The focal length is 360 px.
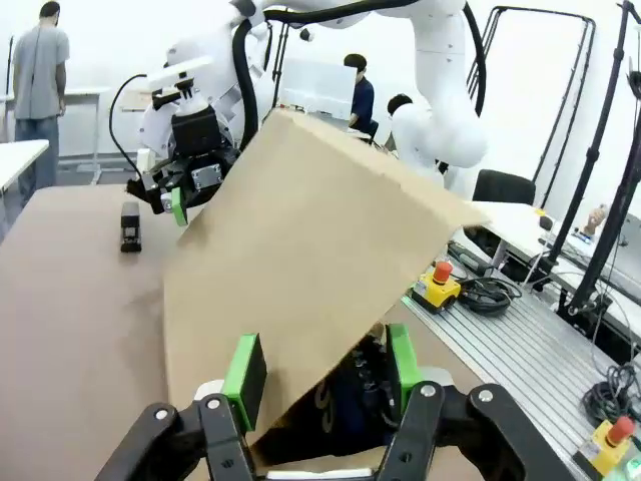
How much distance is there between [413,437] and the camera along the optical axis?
8.5cm

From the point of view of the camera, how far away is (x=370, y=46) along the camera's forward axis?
3.521m

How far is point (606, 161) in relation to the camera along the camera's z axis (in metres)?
1.725

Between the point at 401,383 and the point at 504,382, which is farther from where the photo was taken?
the point at 504,382

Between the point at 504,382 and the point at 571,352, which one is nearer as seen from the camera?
the point at 504,382

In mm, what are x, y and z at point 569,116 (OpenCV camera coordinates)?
(1631, -850, 1886)

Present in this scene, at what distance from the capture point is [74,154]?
285.6cm

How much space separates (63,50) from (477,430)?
278.8cm

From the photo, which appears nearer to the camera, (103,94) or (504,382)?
(504,382)

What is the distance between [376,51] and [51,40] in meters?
3.083

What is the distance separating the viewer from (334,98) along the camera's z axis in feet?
7.608

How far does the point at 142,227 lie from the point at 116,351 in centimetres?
28.6

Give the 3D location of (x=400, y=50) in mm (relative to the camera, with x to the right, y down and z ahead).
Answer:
(788, -1951, 3210)

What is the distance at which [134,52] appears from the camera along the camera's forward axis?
284.8 cm

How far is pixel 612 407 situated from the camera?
0.490 m

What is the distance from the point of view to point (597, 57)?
1.648 meters

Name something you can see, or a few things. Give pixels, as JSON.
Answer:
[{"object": "lid", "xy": [299, 241]}]

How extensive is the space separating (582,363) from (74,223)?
3.500ft
